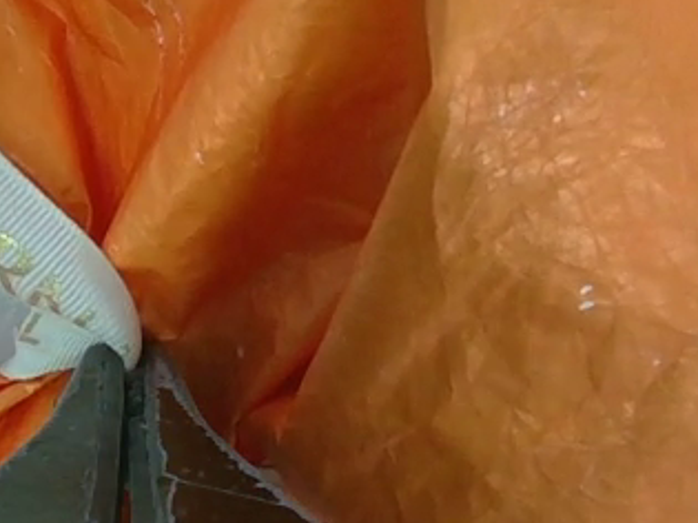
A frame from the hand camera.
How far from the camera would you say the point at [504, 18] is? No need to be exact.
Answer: 169 mm
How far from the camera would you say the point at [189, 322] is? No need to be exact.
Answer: 154 mm
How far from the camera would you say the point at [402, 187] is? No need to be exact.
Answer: 167 mm
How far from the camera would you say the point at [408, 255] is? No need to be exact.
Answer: 168 mm
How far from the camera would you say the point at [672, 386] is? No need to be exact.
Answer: 183 mm
